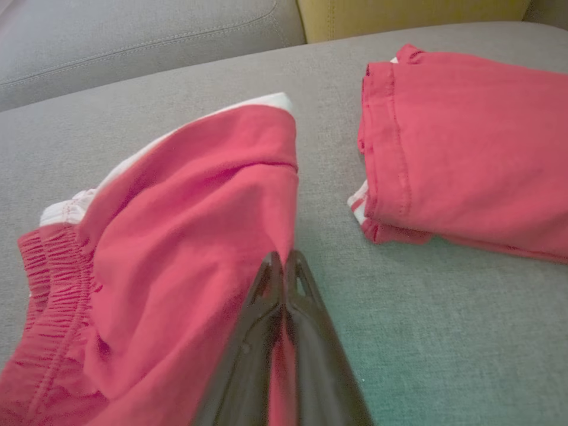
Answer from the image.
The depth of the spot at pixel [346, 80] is 10.4 inches.
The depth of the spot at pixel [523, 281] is 6.1 inches.
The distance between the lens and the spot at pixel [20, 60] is 18.3 inches.
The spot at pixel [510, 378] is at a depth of 5.2 inches.
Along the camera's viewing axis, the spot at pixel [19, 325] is 6.7 inches out.
